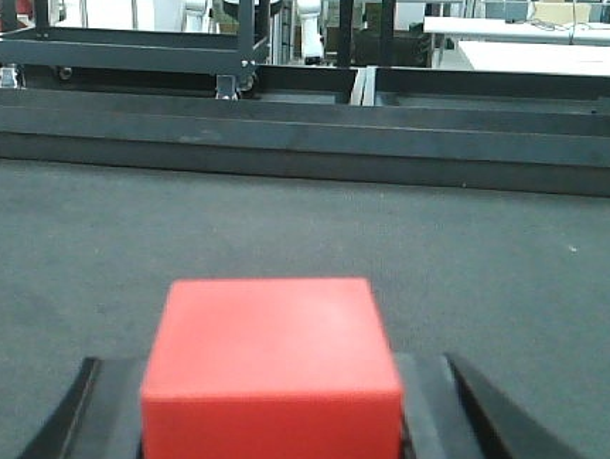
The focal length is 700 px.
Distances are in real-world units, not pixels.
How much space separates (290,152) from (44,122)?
0.354 meters

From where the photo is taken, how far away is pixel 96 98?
3.884 feet

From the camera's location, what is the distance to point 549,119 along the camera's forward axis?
1.140 metres

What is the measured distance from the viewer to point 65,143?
981 mm

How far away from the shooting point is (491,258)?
75.5cm

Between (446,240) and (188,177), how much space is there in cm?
36.6

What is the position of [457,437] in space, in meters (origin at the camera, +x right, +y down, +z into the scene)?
(0.020, 0.028, 0.097)

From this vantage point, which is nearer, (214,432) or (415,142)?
(214,432)

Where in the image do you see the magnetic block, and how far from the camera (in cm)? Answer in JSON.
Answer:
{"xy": [273, 421], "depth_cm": 9.9}

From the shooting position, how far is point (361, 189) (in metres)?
0.937

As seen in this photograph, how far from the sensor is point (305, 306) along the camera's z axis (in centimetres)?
10.4

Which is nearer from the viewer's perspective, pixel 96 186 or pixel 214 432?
pixel 214 432

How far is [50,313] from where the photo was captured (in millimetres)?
617

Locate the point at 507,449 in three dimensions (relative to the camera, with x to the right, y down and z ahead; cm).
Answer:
(2.4, 2.7, 8.8)

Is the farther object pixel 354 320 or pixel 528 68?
pixel 528 68

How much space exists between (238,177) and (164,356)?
0.879 m

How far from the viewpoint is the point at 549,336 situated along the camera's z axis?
0.617m

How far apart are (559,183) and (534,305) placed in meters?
0.319
